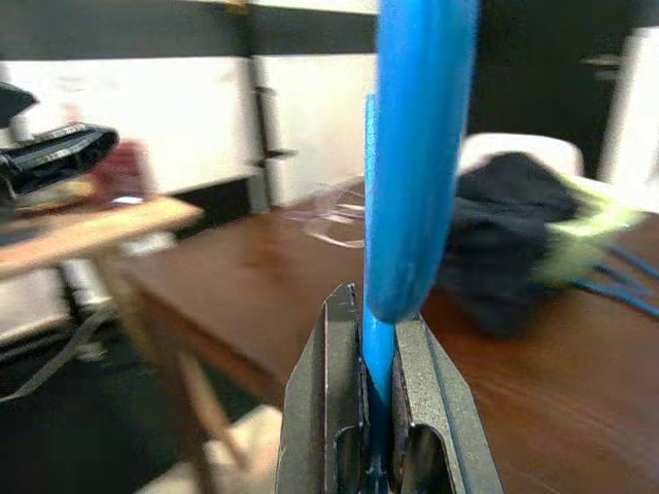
Along the camera's viewing axis, pixel <372, 339> is three inches out.
A straight line from pixel <372, 339> to pixel <419, 213> would be one inch long.
Pixel <503, 321> is at a depth of fifteen inches.
When pixel <320, 456> and pixel <36, 237> are compared by camera distance, the farther is pixel <36, 237>.
The segment joining pixel <454, 435> and pixel <503, 321> has a length of fourteen inches.
